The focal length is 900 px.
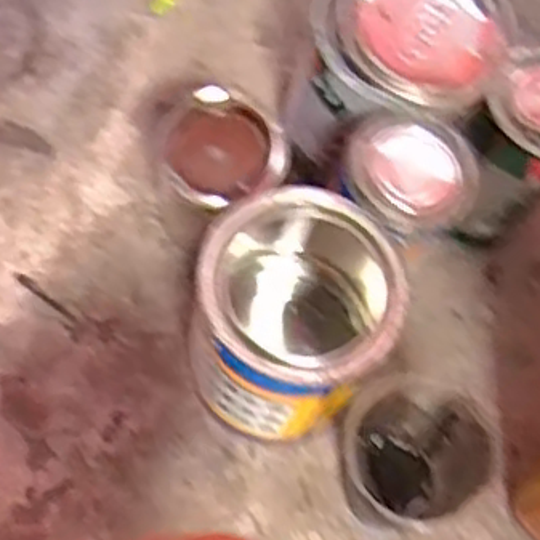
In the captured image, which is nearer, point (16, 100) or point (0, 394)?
point (0, 394)

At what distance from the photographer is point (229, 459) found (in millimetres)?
542

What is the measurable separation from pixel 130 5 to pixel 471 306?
0.329 meters

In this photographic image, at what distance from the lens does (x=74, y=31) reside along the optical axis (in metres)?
0.645

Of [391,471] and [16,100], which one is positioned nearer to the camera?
[391,471]

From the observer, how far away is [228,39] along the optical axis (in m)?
0.662

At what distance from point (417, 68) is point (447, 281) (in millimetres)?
165

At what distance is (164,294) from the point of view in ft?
1.898

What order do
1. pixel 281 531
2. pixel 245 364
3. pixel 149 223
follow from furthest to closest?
pixel 149 223 → pixel 281 531 → pixel 245 364

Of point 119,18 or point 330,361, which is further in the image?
point 119,18

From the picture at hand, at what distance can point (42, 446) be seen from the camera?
1.764 feet

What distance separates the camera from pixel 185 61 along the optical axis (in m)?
0.647

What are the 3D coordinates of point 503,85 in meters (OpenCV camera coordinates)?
(0.132, -0.104, 0.515)

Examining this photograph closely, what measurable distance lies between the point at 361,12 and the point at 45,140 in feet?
0.809

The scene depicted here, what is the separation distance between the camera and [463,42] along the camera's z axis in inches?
19.98

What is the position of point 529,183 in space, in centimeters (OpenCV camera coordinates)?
(15.3, -5.1, 54.2)

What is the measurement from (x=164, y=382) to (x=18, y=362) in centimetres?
9.4

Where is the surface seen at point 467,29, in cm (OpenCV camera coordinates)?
(11.0, -13.5, 50.9)

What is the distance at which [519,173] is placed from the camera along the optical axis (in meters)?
0.534

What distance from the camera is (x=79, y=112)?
63.1 cm

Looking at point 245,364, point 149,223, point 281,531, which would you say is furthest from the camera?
point 149,223

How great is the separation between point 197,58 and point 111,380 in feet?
0.805

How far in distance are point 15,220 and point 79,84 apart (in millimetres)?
111
